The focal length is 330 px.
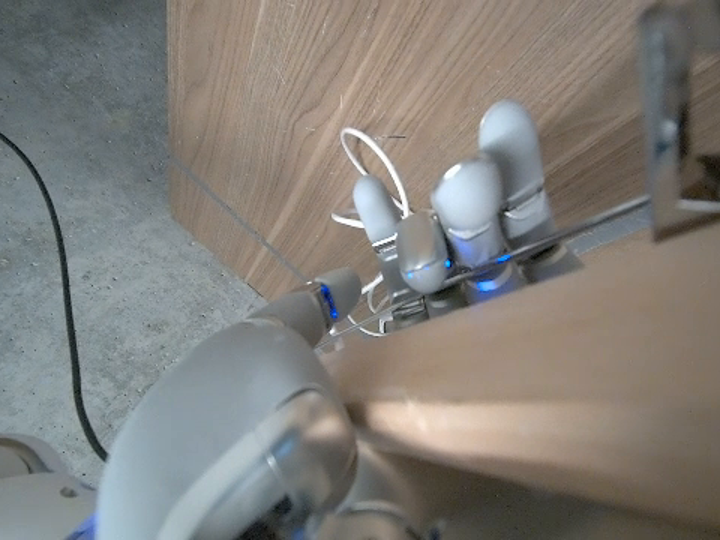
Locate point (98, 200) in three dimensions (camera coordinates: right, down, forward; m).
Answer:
(-0.549, -0.135, 0.768)

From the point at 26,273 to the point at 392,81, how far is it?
2.491 ft

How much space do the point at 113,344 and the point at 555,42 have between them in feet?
2.72

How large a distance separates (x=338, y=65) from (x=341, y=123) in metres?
0.06

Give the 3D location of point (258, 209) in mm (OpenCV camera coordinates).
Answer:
(-169, -94, 590)

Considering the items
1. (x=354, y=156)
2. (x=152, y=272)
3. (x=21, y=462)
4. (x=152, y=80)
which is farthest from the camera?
(x=152, y=80)

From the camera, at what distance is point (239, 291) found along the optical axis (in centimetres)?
84.0

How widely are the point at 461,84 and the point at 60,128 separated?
88.5 cm

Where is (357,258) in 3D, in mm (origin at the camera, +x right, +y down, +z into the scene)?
(-1, -16, 524)

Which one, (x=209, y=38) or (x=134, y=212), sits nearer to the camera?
(x=209, y=38)

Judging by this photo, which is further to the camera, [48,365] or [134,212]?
[134,212]

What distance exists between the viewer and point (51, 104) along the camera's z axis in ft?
2.59

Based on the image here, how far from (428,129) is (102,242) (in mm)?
738

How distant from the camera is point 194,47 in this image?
425 mm

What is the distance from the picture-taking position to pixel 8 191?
705mm

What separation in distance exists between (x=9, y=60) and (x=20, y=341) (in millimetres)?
548

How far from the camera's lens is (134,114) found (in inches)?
33.85

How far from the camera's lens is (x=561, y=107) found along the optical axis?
0.24 meters

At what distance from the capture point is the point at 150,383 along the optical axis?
0.71m

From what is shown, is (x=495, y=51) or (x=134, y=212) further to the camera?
(x=134, y=212)

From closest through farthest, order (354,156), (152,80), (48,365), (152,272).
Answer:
(354,156), (48,365), (152,272), (152,80)

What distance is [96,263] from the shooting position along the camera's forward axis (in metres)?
0.73

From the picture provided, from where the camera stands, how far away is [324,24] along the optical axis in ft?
1.02
